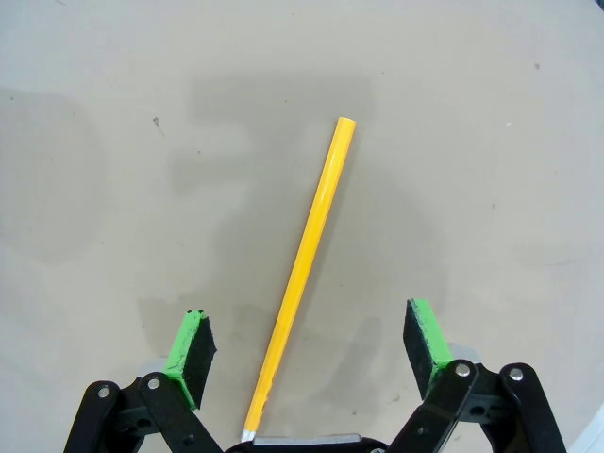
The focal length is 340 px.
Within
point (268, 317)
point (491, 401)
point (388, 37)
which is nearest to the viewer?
point (491, 401)

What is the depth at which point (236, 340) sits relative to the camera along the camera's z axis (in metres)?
0.16

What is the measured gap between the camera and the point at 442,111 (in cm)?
14.5

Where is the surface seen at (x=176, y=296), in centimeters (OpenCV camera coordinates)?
(-6.0, 3.0, 15.5)

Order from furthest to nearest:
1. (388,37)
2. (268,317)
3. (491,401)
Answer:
1. (268,317)
2. (388,37)
3. (491,401)

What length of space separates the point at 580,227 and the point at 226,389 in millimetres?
244

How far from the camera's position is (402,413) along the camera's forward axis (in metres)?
0.19

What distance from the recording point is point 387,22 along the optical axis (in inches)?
5.19

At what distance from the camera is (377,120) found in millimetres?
144

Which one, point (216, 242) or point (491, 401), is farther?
point (216, 242)

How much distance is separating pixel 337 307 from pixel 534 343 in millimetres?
155

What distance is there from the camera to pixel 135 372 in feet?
0.54

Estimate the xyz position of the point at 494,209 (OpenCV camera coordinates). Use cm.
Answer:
(10.2, -1.3, 16.2)

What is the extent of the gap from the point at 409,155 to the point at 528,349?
0.17 metres

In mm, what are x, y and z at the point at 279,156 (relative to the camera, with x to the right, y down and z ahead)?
(-10, -33, 143)

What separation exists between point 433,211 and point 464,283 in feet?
0.15

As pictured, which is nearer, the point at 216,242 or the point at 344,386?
the point at 216,242

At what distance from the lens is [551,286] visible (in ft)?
0.60

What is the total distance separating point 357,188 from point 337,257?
33 mm

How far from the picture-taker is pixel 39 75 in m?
0.12

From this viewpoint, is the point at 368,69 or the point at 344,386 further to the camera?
the point at 344,386

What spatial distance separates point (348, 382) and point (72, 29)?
0.773 ft

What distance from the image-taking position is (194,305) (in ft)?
0.51
